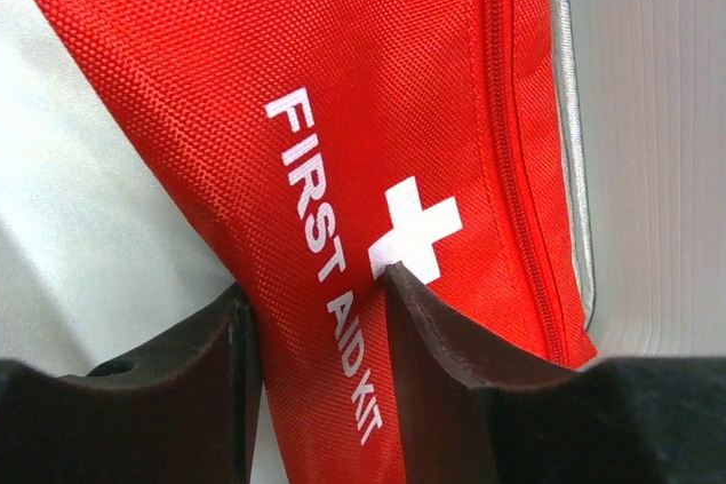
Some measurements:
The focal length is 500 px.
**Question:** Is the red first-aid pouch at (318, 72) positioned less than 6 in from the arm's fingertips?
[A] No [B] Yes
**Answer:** [B] Yes

